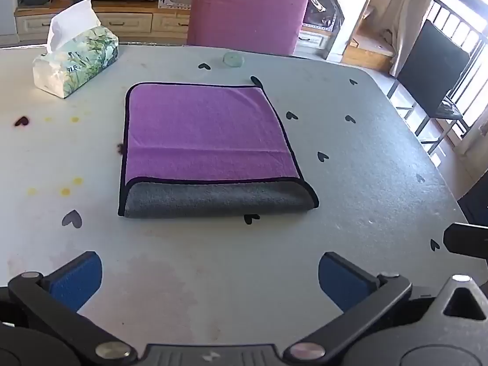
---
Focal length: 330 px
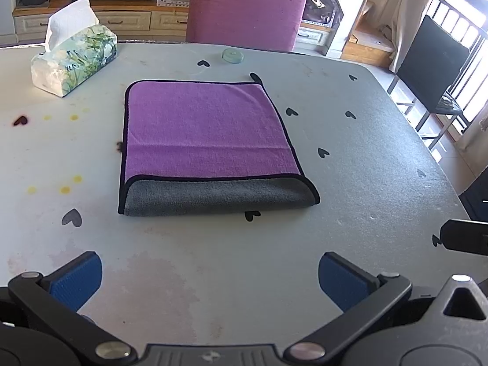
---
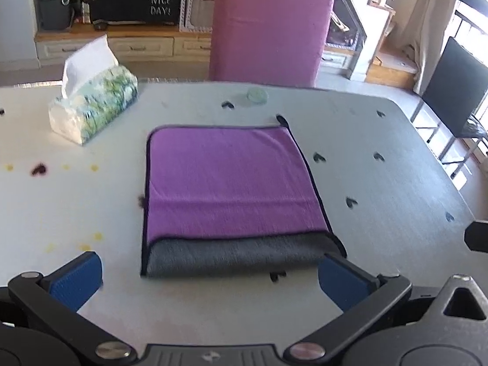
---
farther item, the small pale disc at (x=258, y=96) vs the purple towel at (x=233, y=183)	the small pale disc
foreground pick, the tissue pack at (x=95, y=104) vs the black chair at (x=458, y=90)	the tissue pack
